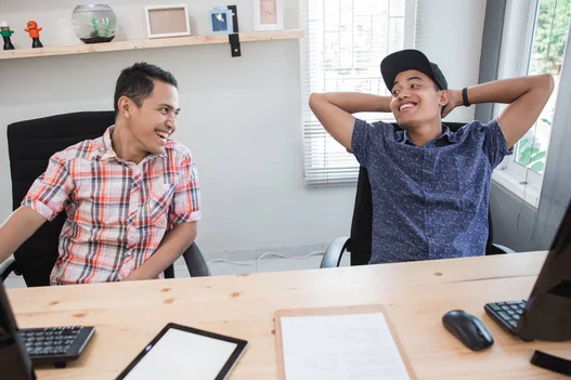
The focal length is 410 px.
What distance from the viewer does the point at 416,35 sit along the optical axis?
238 cm

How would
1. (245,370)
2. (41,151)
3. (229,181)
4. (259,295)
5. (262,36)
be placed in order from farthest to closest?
(229,181), (262,36), (41,151), (259,295), (245,370)

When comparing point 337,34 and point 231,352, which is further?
point 337,34

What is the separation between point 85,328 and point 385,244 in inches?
38.1

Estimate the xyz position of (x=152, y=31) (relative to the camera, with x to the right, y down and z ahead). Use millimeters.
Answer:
(-702, -831, 2179)

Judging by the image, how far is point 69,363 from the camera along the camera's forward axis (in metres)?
0.77

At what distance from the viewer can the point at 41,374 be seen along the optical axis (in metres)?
0.75

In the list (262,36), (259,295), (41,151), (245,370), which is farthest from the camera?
(262,36)

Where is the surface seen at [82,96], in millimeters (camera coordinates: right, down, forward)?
(-1156, -531, 2341)

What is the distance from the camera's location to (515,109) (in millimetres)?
1531

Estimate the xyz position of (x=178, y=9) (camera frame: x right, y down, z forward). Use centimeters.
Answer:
(-56, -94, 217)

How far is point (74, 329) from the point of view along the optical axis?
2.74 feet

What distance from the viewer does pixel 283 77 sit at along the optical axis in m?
2.41

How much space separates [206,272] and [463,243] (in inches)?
33.3

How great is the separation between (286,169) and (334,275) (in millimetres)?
1571

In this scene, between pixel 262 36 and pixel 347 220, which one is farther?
pixel 347 220

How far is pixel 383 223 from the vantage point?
144 centimetres

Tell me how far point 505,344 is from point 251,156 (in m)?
1.91

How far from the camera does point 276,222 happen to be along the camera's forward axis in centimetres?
270

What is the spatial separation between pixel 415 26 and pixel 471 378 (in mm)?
2083

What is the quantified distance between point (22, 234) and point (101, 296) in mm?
472

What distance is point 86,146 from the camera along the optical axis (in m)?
1.36

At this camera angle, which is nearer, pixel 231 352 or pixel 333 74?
pixel 231 352
